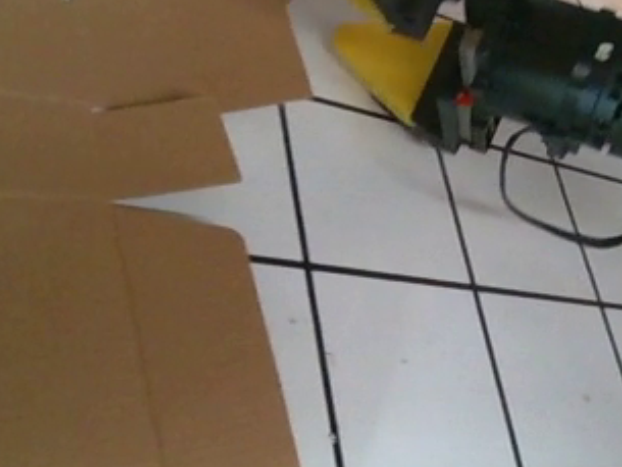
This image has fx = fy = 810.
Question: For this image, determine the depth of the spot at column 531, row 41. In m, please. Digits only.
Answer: 0.338

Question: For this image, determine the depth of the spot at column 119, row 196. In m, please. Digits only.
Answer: 0.332

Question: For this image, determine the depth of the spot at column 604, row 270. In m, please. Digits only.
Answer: 0.481

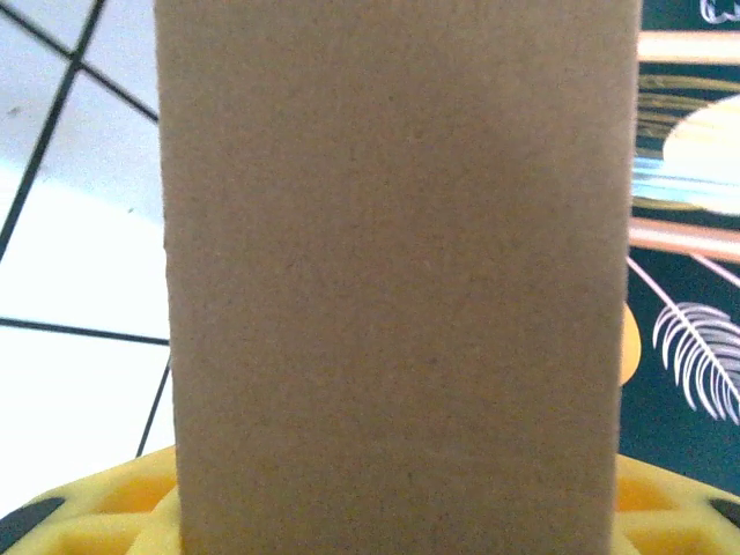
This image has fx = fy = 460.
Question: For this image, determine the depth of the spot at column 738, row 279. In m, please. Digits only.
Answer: 0.635

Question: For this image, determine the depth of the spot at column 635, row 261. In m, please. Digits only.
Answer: 0.681

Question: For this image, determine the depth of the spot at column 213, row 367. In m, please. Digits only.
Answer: 0.053

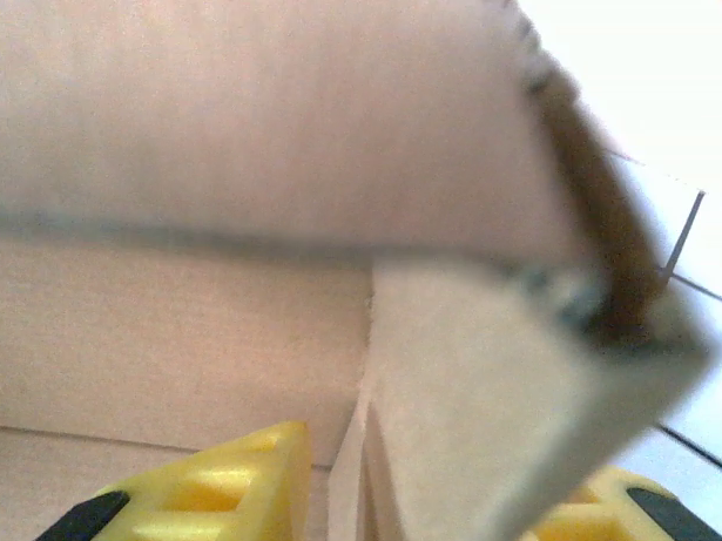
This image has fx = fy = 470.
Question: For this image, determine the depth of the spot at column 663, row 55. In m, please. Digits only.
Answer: 0.284

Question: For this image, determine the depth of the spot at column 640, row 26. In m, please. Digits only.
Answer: 0.283

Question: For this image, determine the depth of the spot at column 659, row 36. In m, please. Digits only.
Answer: 0.280

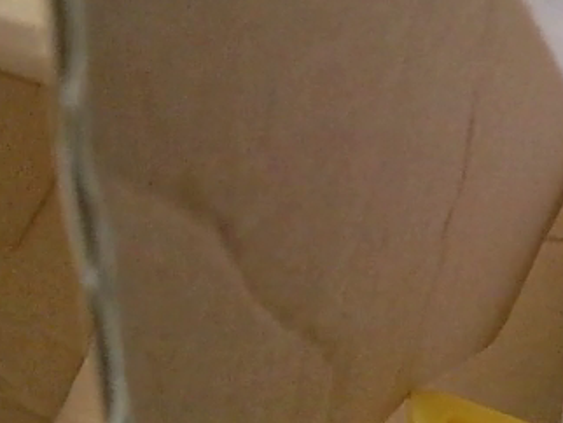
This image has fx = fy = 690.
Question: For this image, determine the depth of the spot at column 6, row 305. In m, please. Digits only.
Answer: 0.201

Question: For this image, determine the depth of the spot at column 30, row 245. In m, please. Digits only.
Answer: 0.205

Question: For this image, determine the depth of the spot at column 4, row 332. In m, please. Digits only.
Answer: 0.202

